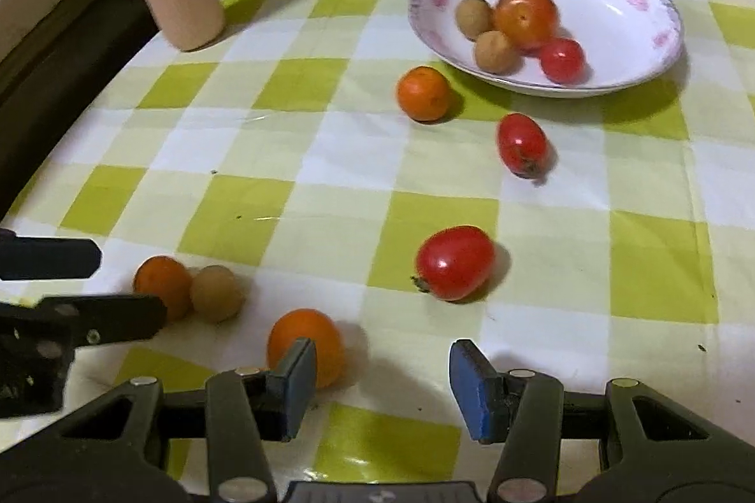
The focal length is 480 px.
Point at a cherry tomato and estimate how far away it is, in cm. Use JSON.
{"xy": [457, 258], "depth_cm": 19.5}
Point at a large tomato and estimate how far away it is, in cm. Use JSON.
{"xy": [527, 17], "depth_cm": 25.4}
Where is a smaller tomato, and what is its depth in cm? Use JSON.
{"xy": [562, 60], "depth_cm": 24.6}
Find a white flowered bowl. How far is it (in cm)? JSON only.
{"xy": [623, 20], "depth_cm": 27.9}
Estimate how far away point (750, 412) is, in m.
0.15
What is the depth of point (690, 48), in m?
0.27
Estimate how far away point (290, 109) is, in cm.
29.8
